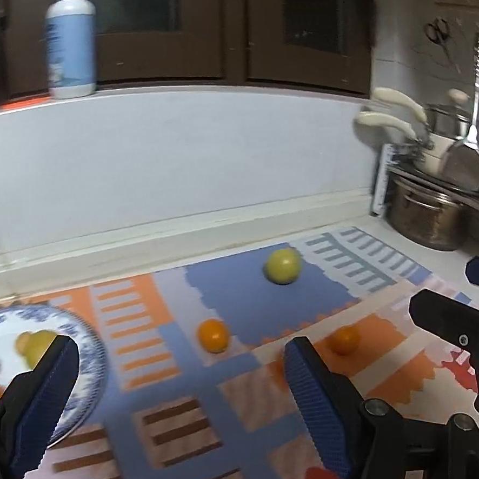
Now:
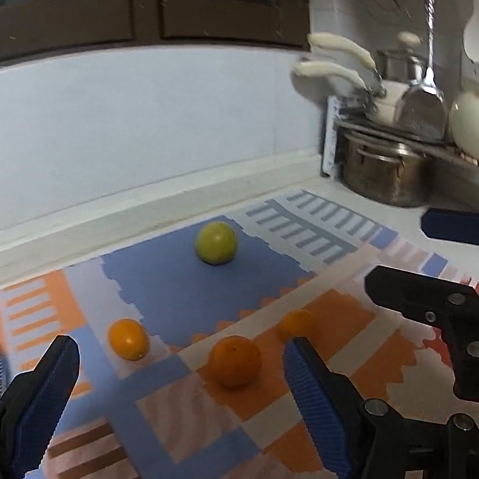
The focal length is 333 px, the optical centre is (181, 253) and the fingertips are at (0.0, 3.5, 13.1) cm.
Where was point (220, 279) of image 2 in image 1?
[284, 296]
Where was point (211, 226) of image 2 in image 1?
[281, 252]
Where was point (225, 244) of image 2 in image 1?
[291, 268]
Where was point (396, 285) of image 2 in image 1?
[439, 309]
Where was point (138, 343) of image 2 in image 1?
[222, 339]
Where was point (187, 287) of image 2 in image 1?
[257, 300]
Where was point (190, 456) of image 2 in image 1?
[260, 428]
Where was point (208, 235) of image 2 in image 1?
[278, 259]
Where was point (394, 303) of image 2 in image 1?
[434, 324]
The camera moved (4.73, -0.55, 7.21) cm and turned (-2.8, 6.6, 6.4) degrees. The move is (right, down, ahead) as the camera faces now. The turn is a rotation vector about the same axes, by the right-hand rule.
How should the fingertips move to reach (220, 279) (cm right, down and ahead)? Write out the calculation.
Same point in image 1: (284, 296)
Lens distortion: too large to triangulate
Depth by eye ≈ 35.7 cm
Right of the camera = (x - centre x) × depth / focal length = (220 - 181) × 35.7 / 333 = 4.2 cm
Down from the camera = (y - centre y) × depth / focal length = (279 - 253) × 35.7 / 333 = 2.8 cm
Offset = (right, down, depth) - fingertips = (4.2, 2.8, 35.7) - (0.0, 3.5, 13.1) = (4.2, -0.7, 22.6) cm
Between the fingers? no
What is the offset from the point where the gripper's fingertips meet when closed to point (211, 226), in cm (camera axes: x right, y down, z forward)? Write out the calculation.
Same point in image 1: (281, 252)
Lens distortion: too large to triangulate
Depth by eye ≈ 37.1 cm
Right of the camera = (x - centre x) × depth / focal length = (211 - 181) × 37.1 / 333 = 3.3 cm
Down from the camera = (y - centre y) × depth / focal length = (226 - 253) × 37.1 / 333 = -3.0 cm
Offset = (right, down, depth) - fingertips = (3.3, -3.0, 37.1) - (0.0, 3.5, 13.1) = (3.3, -6.5, 24.0) cm
Between the fingers? no
